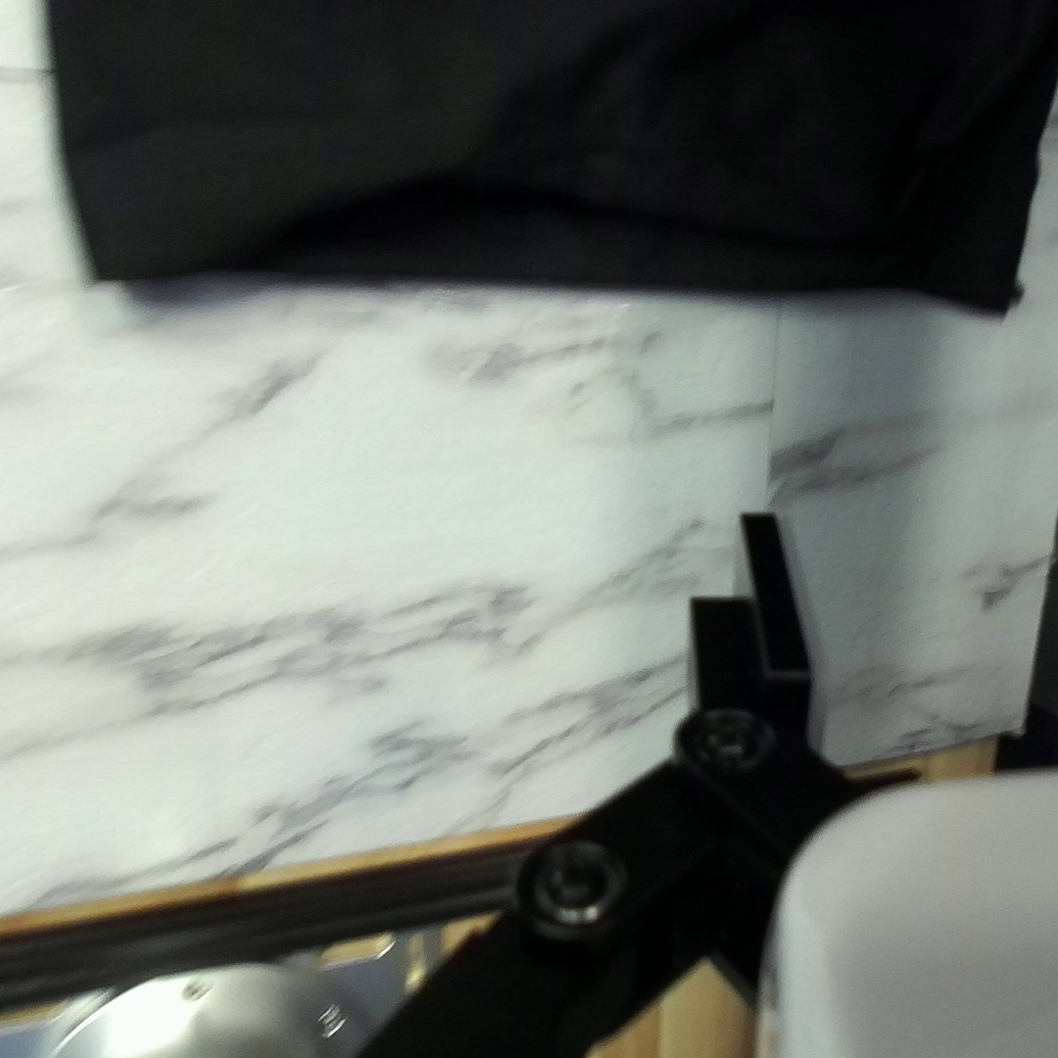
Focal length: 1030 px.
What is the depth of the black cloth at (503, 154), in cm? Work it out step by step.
True size ≈ 34.4 cm
Opposite edges: (65, 154), (1035, 154)
Apparent size = 1035 − 65 = 970 px
Depth = focal length × true size ÷ apparent size = 1030 × 34.4 ÷ 970 = 36.5 cm
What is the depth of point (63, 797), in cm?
35.6
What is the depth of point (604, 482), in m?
0.393
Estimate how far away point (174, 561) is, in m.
0.345
